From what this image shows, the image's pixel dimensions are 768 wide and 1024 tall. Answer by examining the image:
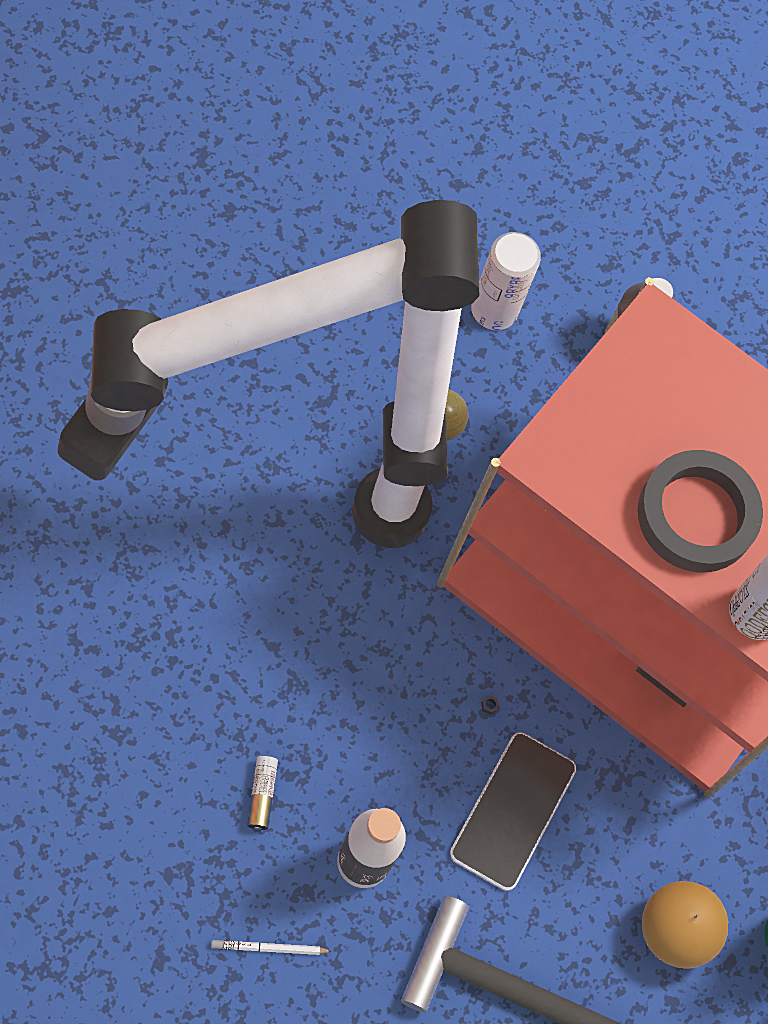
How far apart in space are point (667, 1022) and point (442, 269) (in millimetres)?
834

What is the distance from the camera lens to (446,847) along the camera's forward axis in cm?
207.0

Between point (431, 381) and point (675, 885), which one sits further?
point (675, 885)

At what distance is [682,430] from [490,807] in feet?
1.461

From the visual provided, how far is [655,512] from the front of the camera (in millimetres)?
1840

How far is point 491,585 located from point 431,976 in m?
0.410

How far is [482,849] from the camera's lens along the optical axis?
6.777ft

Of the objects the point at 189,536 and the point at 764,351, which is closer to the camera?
the point at 189,536

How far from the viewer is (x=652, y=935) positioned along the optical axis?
2010 millimetres

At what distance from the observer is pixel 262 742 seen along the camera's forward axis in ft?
6.843

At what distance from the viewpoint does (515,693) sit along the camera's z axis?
84.17 inches

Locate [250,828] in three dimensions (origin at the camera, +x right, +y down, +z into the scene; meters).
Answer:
(-0.132, 0.313, 2.053)

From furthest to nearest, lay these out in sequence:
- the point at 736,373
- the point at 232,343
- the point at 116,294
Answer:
the point at 116,294 → the point at 736,373 → the point at 232,343

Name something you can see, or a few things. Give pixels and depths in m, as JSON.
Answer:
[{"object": "bottle", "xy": [371, 847], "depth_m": 1.922}, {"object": "hammer", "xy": [482, 974], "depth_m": 2.003}]

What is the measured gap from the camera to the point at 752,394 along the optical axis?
1923 millimetres

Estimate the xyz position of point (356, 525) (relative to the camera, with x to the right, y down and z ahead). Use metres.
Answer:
(-0.029, 0.014, 2.175)

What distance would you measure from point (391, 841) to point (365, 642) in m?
0.279

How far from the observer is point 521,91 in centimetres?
240.5
